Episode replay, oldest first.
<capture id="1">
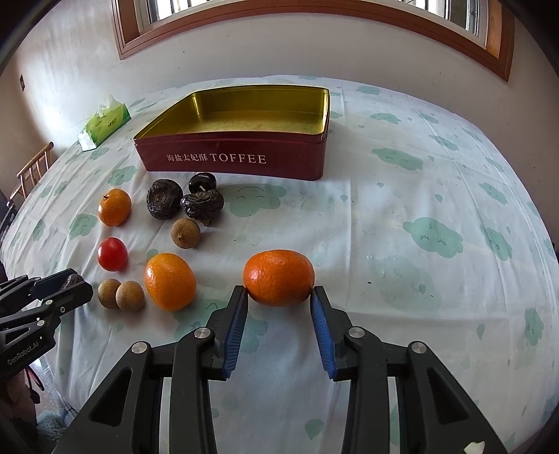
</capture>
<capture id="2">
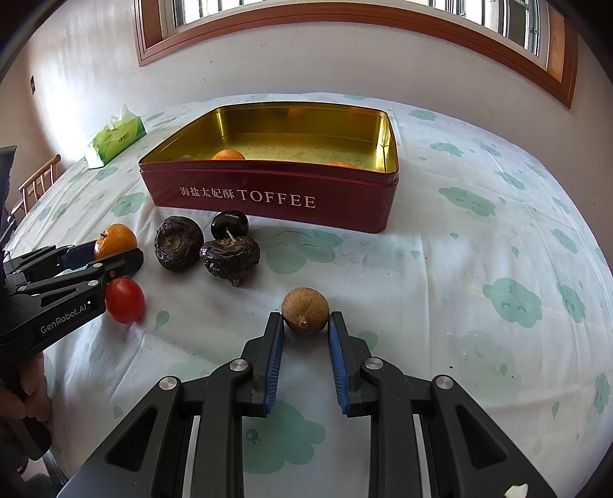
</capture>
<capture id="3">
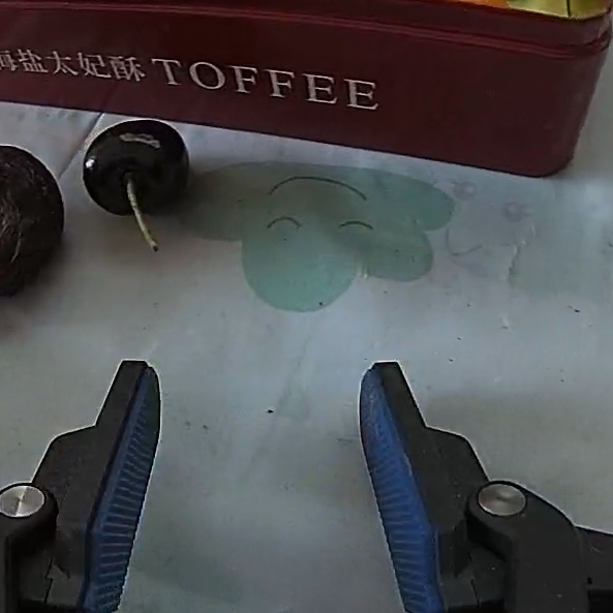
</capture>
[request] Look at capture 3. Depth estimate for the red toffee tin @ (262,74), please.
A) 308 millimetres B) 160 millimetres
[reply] B
